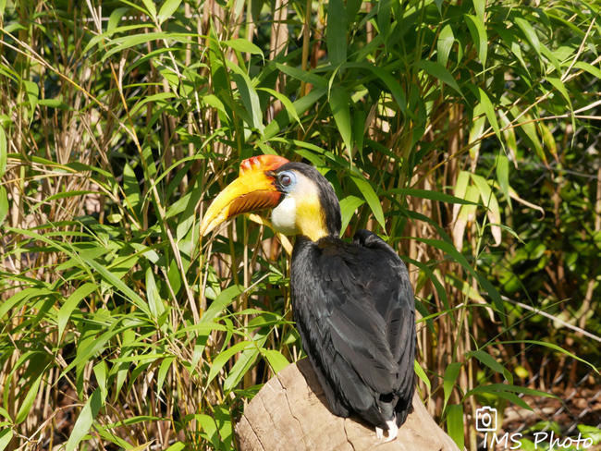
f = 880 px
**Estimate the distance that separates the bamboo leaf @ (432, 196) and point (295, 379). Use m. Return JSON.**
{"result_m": 0.38}

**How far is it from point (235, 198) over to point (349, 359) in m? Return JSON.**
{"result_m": 0.32}

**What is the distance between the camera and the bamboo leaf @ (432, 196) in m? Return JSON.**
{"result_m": 1.44}

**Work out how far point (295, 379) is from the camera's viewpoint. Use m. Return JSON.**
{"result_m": 1.30}

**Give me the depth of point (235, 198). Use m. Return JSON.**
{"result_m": 1.39}

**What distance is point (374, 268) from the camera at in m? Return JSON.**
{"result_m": 1.35}

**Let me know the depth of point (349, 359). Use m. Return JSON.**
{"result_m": 1.25}

